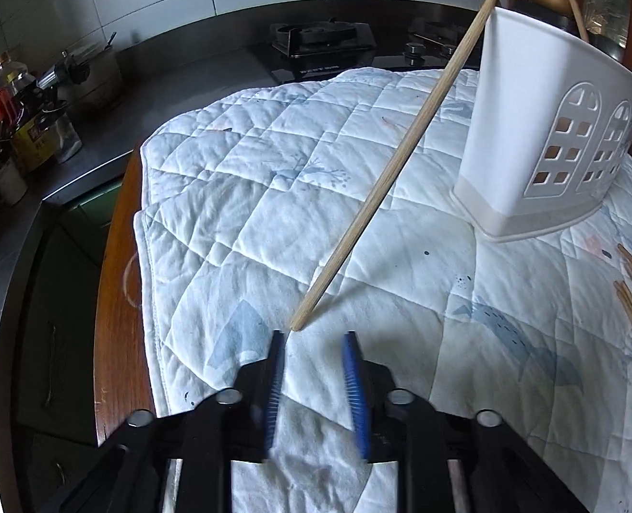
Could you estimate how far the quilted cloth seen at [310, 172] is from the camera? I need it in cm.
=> Approx. 23.3 centimetres
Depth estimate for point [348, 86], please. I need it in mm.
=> Approx. 344 millimetres
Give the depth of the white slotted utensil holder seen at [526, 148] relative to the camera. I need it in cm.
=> Approx. 12.2 centimetres
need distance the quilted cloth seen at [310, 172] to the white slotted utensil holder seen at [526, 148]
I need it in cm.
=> Approx. 16.2 centimetres
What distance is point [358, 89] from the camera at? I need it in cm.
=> Approx. 33.6 centimetres
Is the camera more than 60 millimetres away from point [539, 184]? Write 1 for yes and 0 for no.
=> 1
